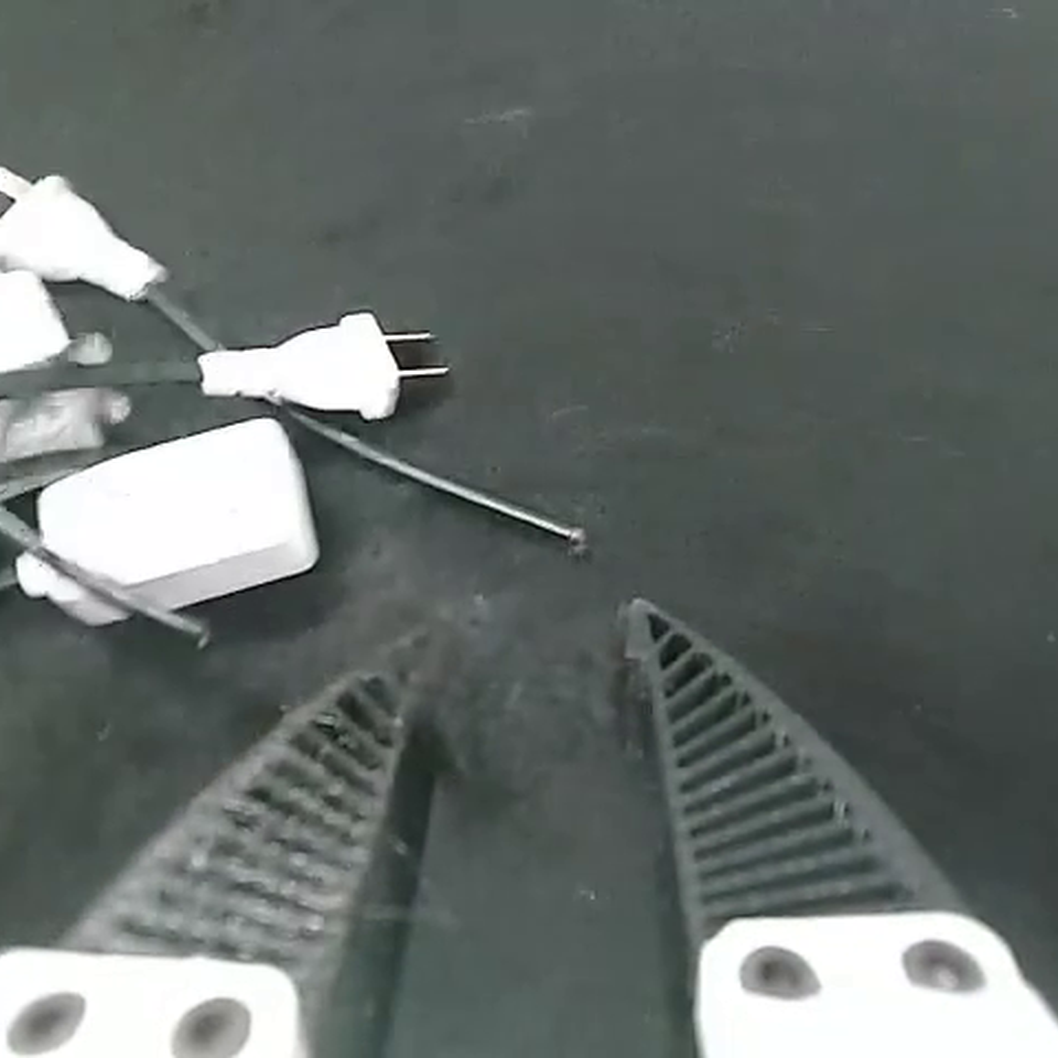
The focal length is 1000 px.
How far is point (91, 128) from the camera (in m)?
0.278
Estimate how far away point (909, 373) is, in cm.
23.9
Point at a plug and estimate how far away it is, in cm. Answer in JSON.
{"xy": [329, 369], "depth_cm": 22.6}
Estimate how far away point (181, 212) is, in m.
0.263
